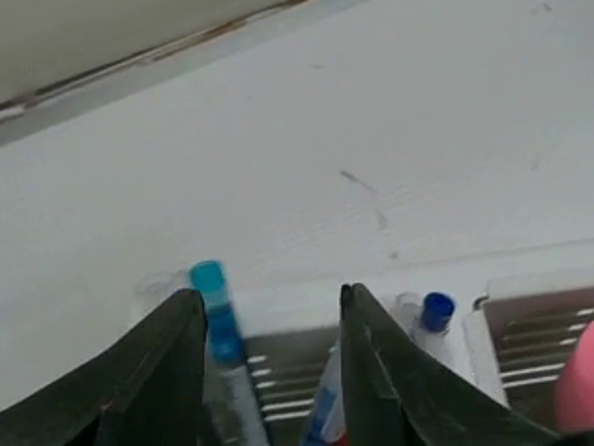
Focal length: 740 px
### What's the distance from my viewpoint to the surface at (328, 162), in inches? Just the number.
16.0

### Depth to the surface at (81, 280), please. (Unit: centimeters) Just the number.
38.0

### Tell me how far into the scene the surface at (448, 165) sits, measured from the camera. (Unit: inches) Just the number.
15.7

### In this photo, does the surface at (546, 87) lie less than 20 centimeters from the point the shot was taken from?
No

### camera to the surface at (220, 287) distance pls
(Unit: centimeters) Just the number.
19.3

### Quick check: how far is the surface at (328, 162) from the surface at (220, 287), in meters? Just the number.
0.224

